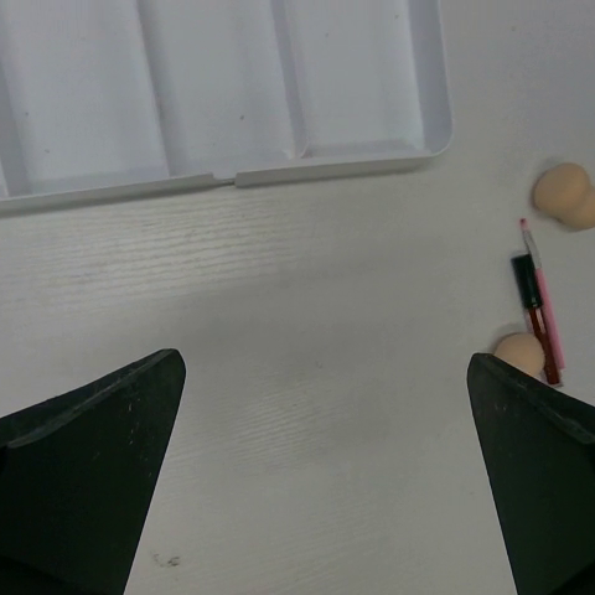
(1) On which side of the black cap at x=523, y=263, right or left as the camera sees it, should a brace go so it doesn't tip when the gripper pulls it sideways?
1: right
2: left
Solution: 2: left
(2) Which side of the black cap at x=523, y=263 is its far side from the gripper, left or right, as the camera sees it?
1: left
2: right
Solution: 2: right
